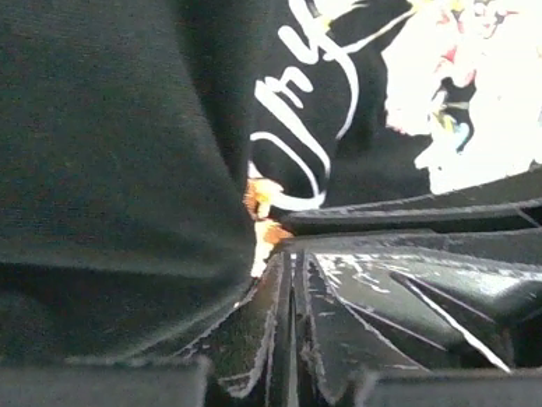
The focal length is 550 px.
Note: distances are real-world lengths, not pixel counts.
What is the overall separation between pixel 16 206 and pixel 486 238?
0.117m

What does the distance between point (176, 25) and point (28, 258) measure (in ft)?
0.205

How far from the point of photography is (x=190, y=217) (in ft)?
0.464

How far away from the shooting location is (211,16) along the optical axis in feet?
0.441

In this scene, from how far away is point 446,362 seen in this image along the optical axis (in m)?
0.178

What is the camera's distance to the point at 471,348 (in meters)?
0.173

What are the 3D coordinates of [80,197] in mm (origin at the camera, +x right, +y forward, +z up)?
(-42, 123, 1)

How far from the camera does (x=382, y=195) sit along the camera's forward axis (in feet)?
0.718

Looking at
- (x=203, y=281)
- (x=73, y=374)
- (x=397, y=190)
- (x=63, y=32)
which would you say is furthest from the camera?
(x=397, y=190)

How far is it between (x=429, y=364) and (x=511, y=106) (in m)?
0.147

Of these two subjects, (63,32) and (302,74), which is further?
(302,74)

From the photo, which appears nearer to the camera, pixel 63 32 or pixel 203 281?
pixel 63 32

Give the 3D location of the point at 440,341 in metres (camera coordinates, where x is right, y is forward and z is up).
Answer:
(0.056, 0.178, -0.046)

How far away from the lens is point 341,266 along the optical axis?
0.159 m

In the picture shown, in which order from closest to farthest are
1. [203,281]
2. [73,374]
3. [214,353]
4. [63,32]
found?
[73,374], [214,353], [63,32], [203,281]

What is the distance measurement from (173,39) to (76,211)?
0.046 meters

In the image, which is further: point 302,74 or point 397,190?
point 397,190

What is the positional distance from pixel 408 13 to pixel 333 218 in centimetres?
7.8

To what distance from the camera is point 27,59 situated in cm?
11.3

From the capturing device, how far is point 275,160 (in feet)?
0.555

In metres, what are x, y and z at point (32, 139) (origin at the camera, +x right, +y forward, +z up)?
(-0.050, 0.118, 0.014)

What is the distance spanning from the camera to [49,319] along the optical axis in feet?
0.414
